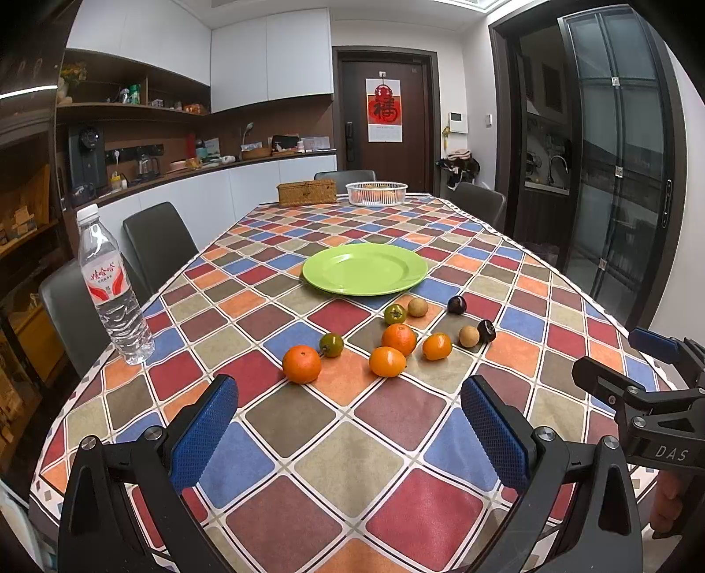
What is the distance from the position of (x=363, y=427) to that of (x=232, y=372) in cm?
16.1

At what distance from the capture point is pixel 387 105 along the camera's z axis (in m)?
2.075

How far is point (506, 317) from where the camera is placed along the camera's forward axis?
351 millimetres

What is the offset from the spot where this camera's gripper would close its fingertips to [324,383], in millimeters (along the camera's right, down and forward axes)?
(-25, 52, 140)

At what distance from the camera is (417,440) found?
0.205m

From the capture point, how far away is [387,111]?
210.6 centimetres

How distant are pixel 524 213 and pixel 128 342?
2461 millimetres

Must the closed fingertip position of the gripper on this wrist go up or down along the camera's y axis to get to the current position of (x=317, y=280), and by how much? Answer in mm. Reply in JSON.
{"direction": "up", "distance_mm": 66}

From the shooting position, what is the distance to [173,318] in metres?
0.389

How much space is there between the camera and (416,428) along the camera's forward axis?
8.52 inches

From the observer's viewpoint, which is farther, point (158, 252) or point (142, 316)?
point (158, 252)

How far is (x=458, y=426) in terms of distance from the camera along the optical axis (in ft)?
0.695

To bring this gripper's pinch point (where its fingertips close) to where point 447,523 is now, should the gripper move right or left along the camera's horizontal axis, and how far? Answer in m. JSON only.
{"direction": "right", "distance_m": 0.071}

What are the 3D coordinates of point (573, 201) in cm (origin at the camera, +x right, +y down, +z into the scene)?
(127.2, -55.9, 107.2)

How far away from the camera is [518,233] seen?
1.907 m

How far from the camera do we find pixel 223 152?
6.603ft

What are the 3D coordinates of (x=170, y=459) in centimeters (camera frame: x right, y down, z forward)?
(-5.0, 4.5, 5.4)

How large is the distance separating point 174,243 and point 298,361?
3.672 feet

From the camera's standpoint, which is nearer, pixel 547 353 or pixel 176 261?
pixel 547 353

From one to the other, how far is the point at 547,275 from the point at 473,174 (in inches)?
77.17

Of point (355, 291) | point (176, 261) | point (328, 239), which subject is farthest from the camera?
point (176, 261)

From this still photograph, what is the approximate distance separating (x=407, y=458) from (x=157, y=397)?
273 millimetres

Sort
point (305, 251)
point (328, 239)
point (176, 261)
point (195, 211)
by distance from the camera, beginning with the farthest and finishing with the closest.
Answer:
point (195, 211), point (176, 261), point (328, 239), point (305, 251)

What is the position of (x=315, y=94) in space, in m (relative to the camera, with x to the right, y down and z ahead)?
(-0.258, -1.568, 1.626)

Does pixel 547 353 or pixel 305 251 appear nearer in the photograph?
pixel 547 353

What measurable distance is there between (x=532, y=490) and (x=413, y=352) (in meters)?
0.265

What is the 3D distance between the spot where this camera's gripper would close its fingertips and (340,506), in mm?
121
